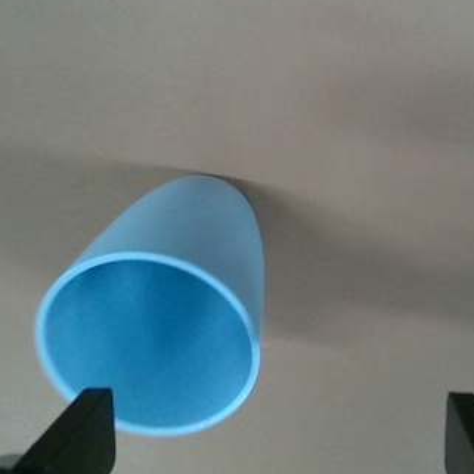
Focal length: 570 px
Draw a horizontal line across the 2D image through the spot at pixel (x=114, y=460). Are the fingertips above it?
Yes.
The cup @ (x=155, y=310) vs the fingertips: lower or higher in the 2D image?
In the 2D image, the cup @ (x=155, y=310) appears higher than the fingertips.
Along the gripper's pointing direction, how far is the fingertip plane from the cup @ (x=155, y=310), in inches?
4.1 in ahead.
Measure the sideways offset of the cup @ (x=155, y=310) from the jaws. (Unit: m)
It's 0.066 m to the left.
